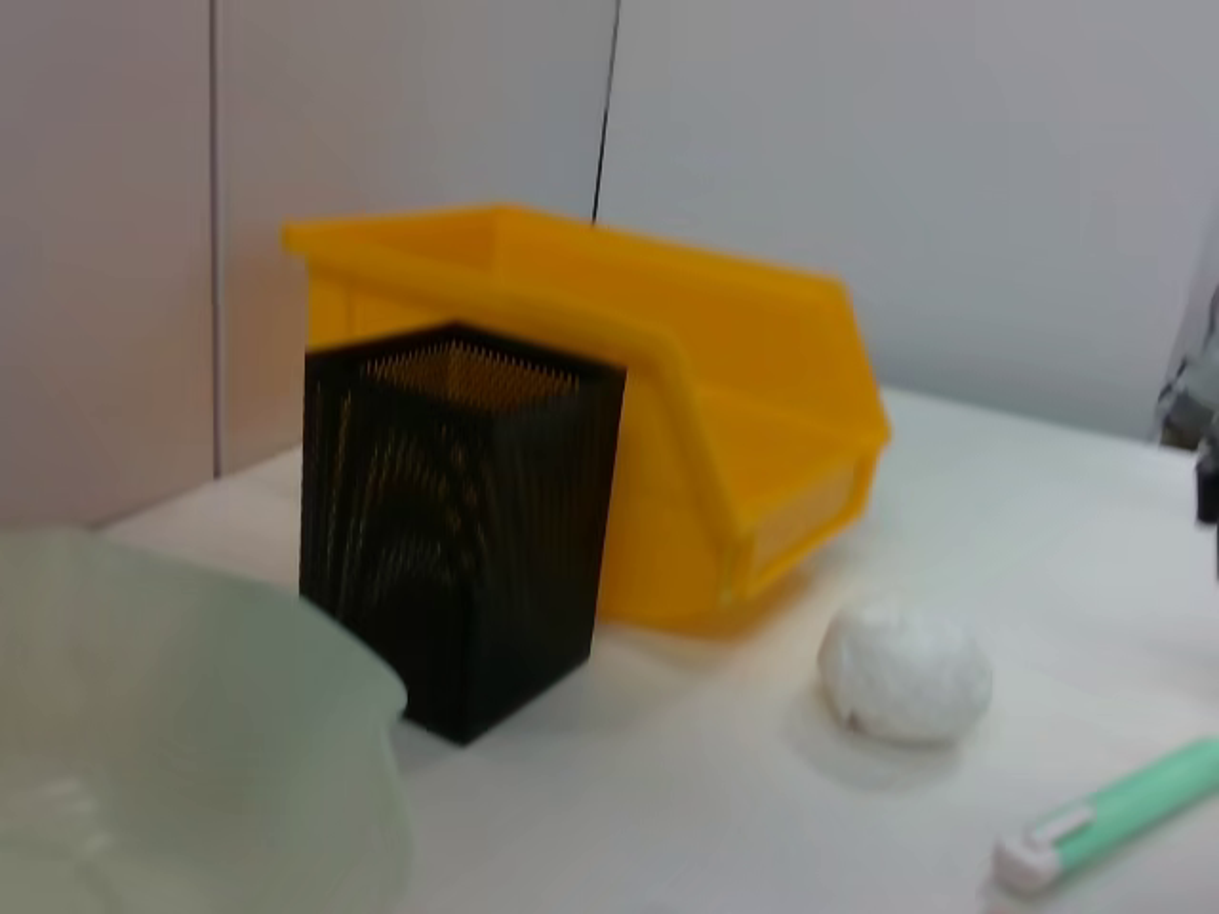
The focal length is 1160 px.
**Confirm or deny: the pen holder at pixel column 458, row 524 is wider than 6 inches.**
No

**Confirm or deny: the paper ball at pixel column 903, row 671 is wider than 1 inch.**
Yes

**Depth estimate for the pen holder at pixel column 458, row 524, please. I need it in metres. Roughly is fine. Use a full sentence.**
The distance from the camera to the pen holder at pixel column 458, row 524 is 0.33 metres.

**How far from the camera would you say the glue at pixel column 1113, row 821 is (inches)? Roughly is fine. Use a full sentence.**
The glue at pixel column 1113, row 821 has a depth from the camera of 13 inches.

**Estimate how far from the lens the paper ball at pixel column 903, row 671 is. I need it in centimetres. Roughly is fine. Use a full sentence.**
Looking through the camera, the paper ball at pixel column 903, row 671 is about 36 centimetres away.

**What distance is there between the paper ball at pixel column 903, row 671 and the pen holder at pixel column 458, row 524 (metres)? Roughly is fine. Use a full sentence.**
Between the paper ball at pixel column 903, row 671 and the pen holder at pixel column 458, row 524, the distance is 0.15 metres.

